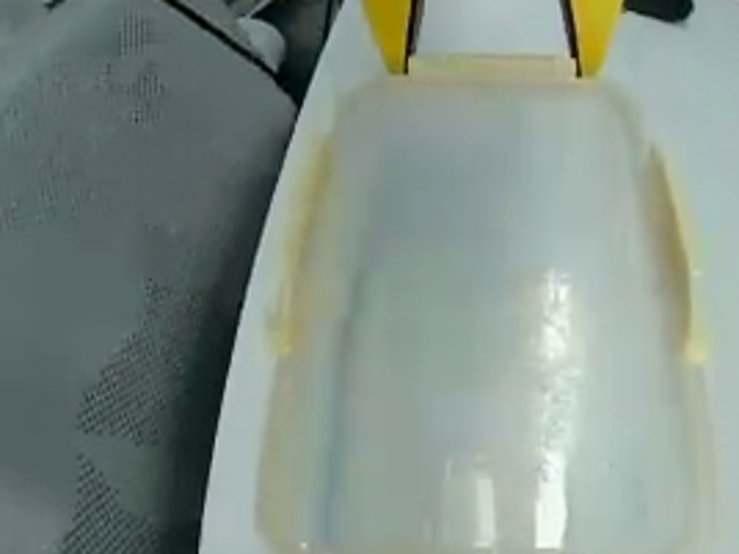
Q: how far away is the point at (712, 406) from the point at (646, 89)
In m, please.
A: 0.268 meters
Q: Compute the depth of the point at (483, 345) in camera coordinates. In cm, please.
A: 17.5 centimeters
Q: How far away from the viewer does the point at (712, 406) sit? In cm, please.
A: 27.0 centimeters
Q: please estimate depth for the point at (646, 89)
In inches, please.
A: 16.2 inches
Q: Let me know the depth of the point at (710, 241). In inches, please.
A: 12.9 inches
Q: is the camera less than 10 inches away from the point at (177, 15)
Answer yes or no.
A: No
